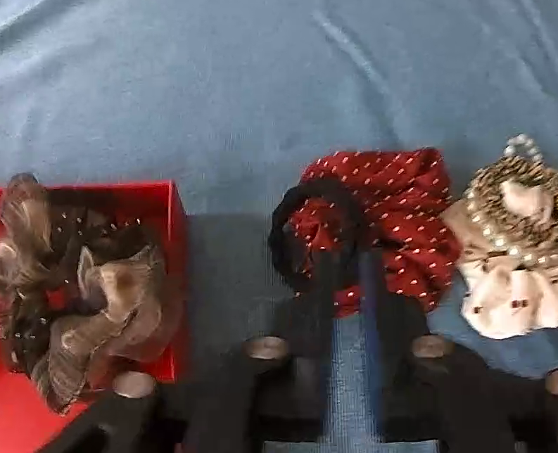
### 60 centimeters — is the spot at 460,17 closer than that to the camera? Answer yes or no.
Yes

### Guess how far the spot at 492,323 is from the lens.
Approx. 18.2 centimeters

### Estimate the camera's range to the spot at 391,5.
Approx. 28.6 centimeters

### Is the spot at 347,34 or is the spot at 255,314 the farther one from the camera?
The spot at 347,34

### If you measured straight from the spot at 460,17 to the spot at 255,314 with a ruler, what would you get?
Approx. 26.2 centimeters

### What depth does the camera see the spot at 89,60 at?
Approx. 26.6 centimeters

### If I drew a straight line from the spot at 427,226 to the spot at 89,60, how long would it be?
Approx. 24.3 centimeters

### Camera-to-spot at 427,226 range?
Approx. 18.6 centimeters

